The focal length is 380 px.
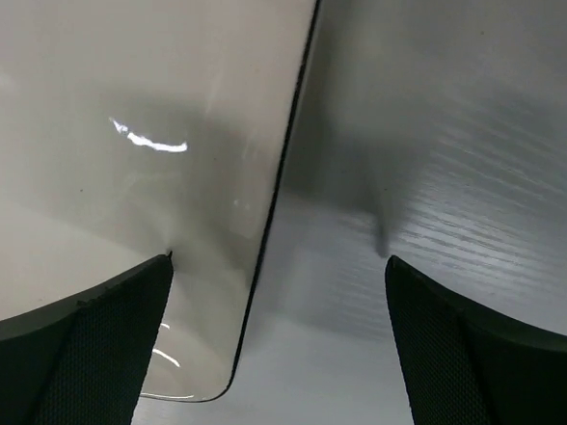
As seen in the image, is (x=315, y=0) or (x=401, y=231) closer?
(x=315, y=0)

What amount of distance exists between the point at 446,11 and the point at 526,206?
0.07m

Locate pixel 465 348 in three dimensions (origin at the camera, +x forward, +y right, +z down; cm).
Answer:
(7.8, 3.8, 2.9)

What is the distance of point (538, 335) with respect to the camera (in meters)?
0.07

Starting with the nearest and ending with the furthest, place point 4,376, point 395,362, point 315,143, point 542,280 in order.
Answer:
point 4,376
point 315,143
point 542,280
point 395,362

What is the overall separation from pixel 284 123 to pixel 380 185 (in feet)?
0.14

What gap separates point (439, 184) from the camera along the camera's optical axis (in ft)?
0.44

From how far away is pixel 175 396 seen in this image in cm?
22.2

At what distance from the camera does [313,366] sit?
7.65 inches

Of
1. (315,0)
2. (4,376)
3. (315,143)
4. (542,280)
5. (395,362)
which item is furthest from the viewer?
(395,362)

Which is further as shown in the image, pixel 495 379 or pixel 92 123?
pixel 92 123

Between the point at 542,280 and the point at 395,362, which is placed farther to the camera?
the point at 395,362

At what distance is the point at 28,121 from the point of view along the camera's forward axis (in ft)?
0.45

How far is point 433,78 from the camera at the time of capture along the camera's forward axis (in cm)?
11.7

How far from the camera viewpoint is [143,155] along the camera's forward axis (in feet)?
0.46

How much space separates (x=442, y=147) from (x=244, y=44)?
0.240ft

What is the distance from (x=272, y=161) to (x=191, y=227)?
45mm

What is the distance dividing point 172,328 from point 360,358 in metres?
0.10

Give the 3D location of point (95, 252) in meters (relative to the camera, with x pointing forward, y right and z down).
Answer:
(0.167, -0.082, 0.018)

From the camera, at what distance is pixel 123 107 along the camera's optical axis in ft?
0.43

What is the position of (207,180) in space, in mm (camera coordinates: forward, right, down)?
(142, -28, -12)

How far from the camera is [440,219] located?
0.466ft

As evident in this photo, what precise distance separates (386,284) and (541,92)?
0.08 m
